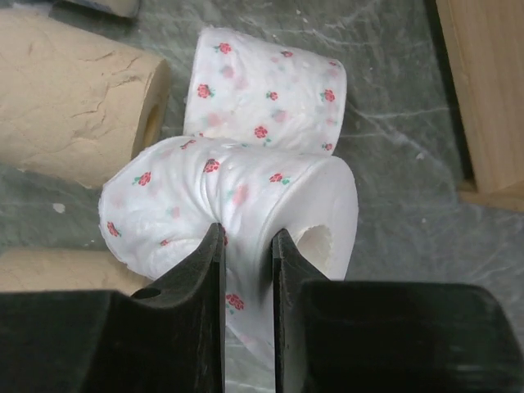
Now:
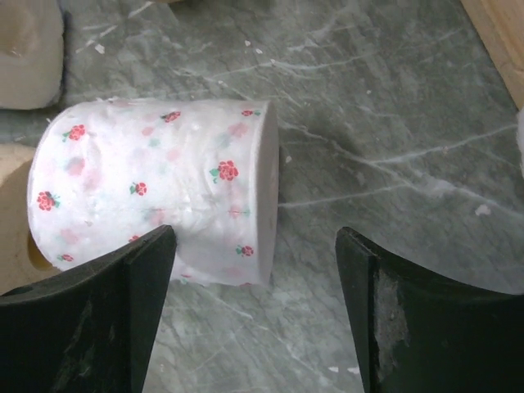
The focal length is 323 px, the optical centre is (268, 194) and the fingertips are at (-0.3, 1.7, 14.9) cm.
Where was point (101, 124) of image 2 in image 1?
[241, 47]
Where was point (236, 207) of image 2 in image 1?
[331, 118]
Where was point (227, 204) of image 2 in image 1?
[326, 115]
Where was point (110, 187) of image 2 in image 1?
[253, 90]
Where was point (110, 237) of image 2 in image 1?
[244, 124]
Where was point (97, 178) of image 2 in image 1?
[244, 83]
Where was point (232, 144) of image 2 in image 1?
[331, 80]
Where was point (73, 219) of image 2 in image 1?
[222, 107]
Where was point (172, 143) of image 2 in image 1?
[293, 71]
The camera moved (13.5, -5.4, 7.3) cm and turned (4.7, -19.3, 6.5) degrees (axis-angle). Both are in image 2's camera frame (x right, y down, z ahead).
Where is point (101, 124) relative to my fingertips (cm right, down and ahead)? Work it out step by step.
Match in image 1: (241, 47)
Lens distortion: small
Corrected for the turn = (241, 47) rotated by (-4.7, 19.3, -6.5) degrees = (335, 73)
Shift in x = 335 - 101 = 234 px
Pixels from centre = 335 - 268 = 67 px
Depth = (focal length * move right - pixels from centre * move ahead) / shift = (323 * 13.5 - 67 * 7.3) / 234 = (4360.5 - 489.1) / 234 = 3871.4 / 234 = 16.5 cm
Right of the camera = (x - centre x) * depth / focal length = (101 - 268) * 16.5 / 323 = -8.5 cm
Down from the camera = (y - centre y) * depth / focal length = (124 - 194) * 16.5 / 323 = -3.6 cm
Offset = (right, down, depth) - fingertips = (-8.5, -3.6, 16.5) - (-0.3, 1.7, 14.9) = (-8.2, -5.3, 1.6) cm
Between the fingers? no
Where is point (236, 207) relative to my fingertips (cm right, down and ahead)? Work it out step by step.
Match in image 1: (331, 118)
Lens distortion: small
Corrected for the turn = (331, 118) rotated by (-4.7, 19.3, -6.5) degrees = (445, 124)
Shift in x = 445 - 236 = 209 px
Pixels from centre = 445 - 268 = 177 px
Depth = (focal length * move right - pixels from centre * move ahead) / shift = (323 * 13.5 - 177 * 7.3) / 209 = (4360.5 - 1292.1) / 209 = 3068.4 / 209 = 14.7 cm
Right of the camera = (x - centre x) * depth / focal length = (236 - 268) * 14.7 / 323 = -1.5 cm
Down from the camera = (y - centre y) * depth / focal length = (207 - 194) * 14.7 / 323 = 0.6 cm
Offset = (right, down, depth) - fingertips = (-1.5, 0.6, 14.7) - (-0.3, 1.7, 14.9) = (-1.2, -1.1, -0.2) cm
Between the fingers? maybe
